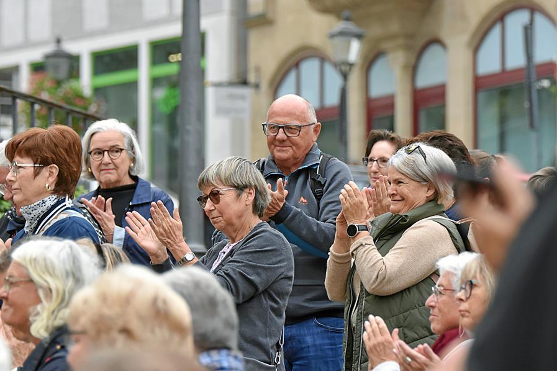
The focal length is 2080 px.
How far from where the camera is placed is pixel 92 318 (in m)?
5.44

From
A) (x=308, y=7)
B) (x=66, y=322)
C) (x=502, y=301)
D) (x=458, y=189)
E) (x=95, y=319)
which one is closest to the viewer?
(x=502, y=301)

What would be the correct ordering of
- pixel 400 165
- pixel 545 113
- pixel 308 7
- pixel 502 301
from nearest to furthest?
pixel 502 301
pixel 400 165
pixel 545 113
pixel 308 7

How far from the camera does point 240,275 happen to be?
30.7ft

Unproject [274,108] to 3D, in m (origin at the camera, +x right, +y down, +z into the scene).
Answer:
(-0.02, -0.43, 11.60)

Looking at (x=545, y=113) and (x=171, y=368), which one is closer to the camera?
(x=171, y=368)

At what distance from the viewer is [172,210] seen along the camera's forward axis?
39.2 feet

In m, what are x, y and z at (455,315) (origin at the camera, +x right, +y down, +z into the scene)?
(0.66, 0.49, 7.77)

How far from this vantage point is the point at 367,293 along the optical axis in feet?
31.2

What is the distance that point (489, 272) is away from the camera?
24.4ft

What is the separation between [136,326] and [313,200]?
5.93 meters

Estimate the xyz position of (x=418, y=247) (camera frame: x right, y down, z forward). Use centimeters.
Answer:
(63, 28, 936)

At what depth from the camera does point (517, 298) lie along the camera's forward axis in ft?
9.28

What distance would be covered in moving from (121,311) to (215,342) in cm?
68

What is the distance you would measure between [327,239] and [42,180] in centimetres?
150

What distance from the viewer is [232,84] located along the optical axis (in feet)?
97.0

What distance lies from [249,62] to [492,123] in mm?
10243

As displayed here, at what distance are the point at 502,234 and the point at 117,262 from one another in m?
5.09

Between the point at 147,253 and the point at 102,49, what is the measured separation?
147ft

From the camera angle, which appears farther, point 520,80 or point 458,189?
point 520,80

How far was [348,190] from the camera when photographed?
33.0ft

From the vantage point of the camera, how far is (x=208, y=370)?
5.93 metres

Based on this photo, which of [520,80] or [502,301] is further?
[520,80]
